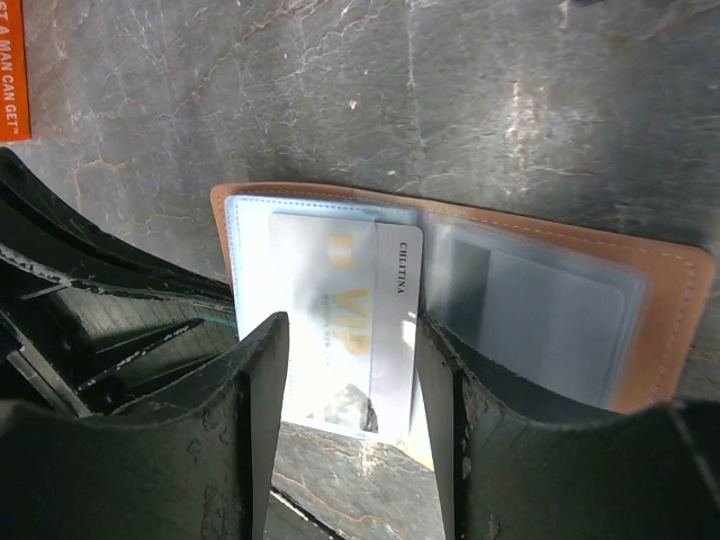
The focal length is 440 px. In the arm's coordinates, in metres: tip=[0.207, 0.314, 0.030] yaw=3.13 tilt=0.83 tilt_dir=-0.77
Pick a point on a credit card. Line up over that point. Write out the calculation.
Credit card: at (343, 326)
Spot straight below the gripper: (369, 313)
Offset right in the image ≈ -0.010 m
Offset up in the image ≈ -0.007 m
Image right, in the arm's axes = (cos(yaw), sin(yaw)) = (cos(3.13), sin(3.13)) = (-1.000, 0.012)
Image up, in the arm's axes = (-sin(yaw), cos(yaw)) = (-0.012, -1.000)
Move = offset right * image right + offset up * image up = -0.010 * (-1.000, 0.012) + (-0.007) * (-0.012, -1.000) = (0.010, 0.007) m
Target = tip + move = (0.207, 0.314) + (0.010, 0.007) = (0.217, 0.321) m
Distance to move = sqrt(0.010^2 + 0.007^2) = 0.012 m
Lined up before the move (within 0.02 m)? 0.012 < 0.02, so yes
